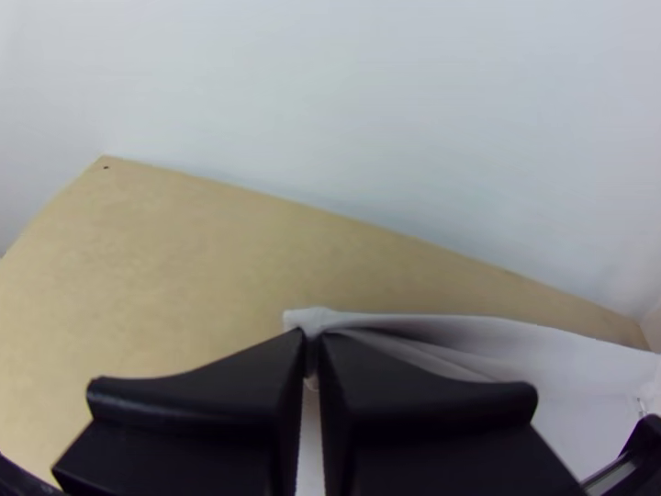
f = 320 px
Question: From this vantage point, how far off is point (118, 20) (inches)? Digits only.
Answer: 8.3

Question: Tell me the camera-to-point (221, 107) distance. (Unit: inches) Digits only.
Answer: 11.6

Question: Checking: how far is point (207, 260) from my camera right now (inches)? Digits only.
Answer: 10.0

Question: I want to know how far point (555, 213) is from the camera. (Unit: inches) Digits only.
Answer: 15.2

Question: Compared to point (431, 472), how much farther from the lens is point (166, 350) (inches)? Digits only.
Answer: 6.0

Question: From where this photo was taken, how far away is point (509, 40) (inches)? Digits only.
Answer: 9.5

